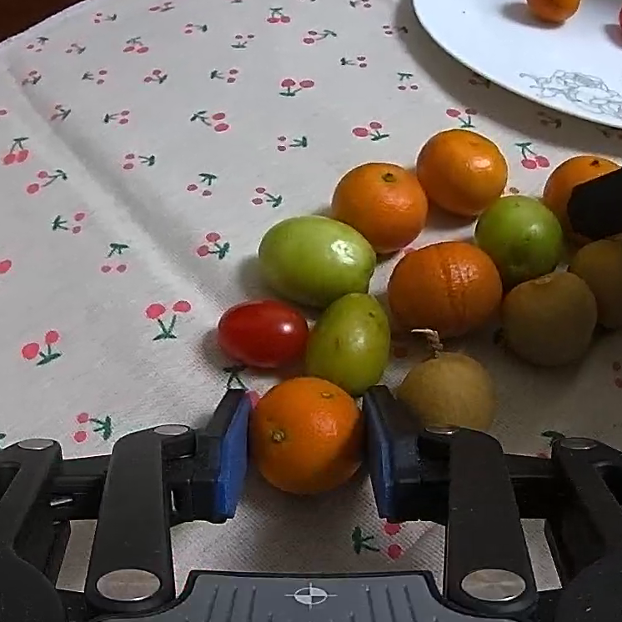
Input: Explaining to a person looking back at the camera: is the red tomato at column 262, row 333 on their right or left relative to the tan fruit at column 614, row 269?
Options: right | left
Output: right
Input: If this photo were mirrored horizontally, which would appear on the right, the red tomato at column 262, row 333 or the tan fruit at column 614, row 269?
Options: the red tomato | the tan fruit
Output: the red tomato
